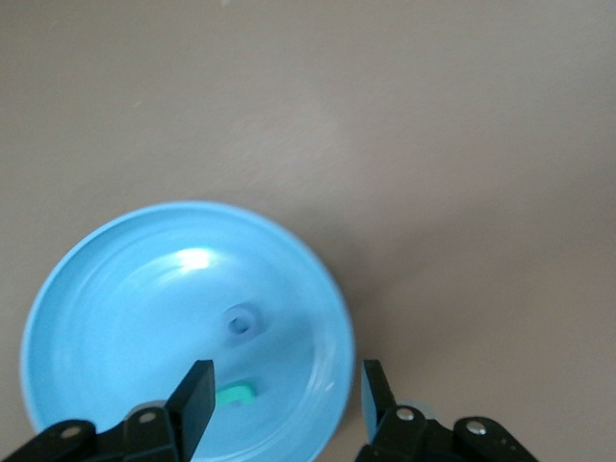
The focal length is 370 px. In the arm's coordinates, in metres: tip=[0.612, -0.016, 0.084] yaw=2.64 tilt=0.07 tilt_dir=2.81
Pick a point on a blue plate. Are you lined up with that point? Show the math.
Blue plate: pixel (116, 319)
Going straight down, the gripper lands at: (287, 320)
Error right in the image ≈ -0.110 m
Error up in the image ≈ 0.005 m
Image right, in the arm's axes = (cos(yaw), sin(yaw)) = (cos(2.64), sin(2.64)) = (-0.877, 0.481)
Image up, in the arm's axes = (-sin(yaw), cos(yaw)) = (-0.481, -0.877)
Move = error right × image right + error up × image up = -0.110 × (-0.877, 0.481) + 0.005 × (-0.481, -0.877) = (0.094, -0.057) m
Target = tip + move = (0.612, -0.016) + (0.094, -0.057) = (0.706, -0.073) m
Length of the move = √(0.094² + (-0.057)²) = 0.110 m
Lined up (within 0.02 m)? 0.110 ≥ 0.02, so no
